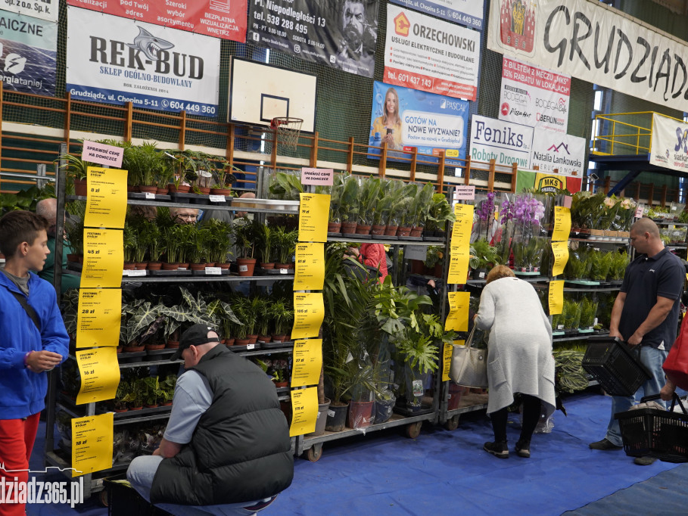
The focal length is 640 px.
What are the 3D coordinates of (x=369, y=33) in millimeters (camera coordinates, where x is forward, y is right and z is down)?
(10114, 408, -3552)

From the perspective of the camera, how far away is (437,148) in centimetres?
1129

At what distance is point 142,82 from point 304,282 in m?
5.12

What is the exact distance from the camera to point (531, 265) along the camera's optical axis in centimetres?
552

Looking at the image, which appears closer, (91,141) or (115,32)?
(91,141)

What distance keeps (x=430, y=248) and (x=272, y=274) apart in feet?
5.22

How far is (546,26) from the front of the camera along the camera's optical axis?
1194 centimetres

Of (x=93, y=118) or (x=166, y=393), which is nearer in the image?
(x=166, y=393)

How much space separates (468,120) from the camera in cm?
1155

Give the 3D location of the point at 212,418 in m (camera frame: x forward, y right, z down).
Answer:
(2.51, -0.52, 0.63)

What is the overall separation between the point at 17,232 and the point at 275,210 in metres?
1.60

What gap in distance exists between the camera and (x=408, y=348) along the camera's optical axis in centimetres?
456

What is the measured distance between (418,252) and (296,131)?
4.96m

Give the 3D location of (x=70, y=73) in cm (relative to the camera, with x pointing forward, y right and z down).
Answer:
(752, -320, -216)

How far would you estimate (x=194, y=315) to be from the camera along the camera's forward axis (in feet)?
12.1

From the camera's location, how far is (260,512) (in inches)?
134

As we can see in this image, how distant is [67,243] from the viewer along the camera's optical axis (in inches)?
142

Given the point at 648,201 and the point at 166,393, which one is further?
the point at 648,201

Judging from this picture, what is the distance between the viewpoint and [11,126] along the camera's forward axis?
7453 mm

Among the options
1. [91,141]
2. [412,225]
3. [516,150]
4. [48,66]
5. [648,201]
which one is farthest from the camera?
[648,201]

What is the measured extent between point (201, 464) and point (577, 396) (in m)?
4.80

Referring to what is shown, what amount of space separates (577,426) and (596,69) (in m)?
9.56

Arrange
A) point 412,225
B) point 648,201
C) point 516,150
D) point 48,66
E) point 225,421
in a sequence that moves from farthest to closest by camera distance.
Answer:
point 648,201, point 516,150, point 48,66, point 412,225, point 225,421
